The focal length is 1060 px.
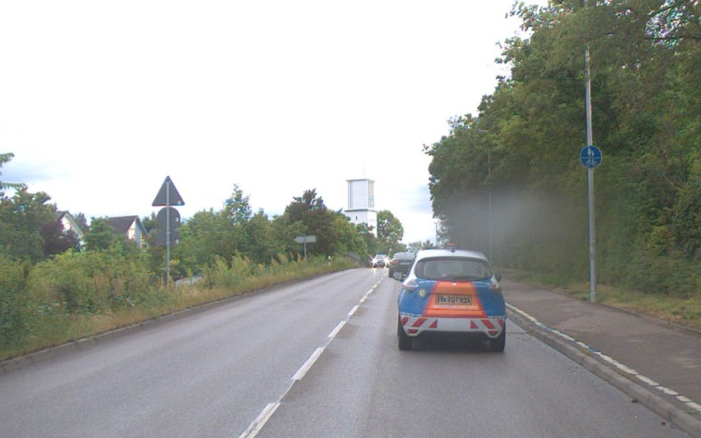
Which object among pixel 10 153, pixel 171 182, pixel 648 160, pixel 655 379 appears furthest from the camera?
pixel 648 160

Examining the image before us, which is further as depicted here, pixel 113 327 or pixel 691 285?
pixel 691 285

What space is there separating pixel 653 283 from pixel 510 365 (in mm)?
15376

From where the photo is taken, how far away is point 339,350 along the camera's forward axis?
16434 mm

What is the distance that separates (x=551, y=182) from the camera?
4845cm

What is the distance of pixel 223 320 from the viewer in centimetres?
2368

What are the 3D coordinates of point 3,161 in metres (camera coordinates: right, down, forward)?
(-4.82, -0.76, 15.27)

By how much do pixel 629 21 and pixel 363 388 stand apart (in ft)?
41.8

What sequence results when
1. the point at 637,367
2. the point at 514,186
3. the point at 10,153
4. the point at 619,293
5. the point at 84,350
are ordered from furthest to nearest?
the point at 514,186
the point at 619,293
the point at 84,350
the point at 10,153
the point at 637,367

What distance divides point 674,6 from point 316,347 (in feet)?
34.0

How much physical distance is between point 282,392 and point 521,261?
153 ft

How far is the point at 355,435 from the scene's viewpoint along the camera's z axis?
8977mm

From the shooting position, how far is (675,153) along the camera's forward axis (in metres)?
32.2

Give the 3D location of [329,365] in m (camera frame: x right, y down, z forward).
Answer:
(-0.28, 1.90, 14.51)

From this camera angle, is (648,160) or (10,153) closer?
(10,153)

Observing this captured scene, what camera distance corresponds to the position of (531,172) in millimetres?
50309

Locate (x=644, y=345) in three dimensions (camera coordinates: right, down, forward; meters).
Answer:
(4.50, 1.85, 15.93)

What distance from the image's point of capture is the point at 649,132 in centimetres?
3367

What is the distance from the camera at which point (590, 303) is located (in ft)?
90.5

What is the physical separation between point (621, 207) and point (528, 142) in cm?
1226

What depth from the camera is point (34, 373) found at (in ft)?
44.3

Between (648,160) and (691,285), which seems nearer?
(691,285)

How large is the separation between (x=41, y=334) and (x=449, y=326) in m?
5.94
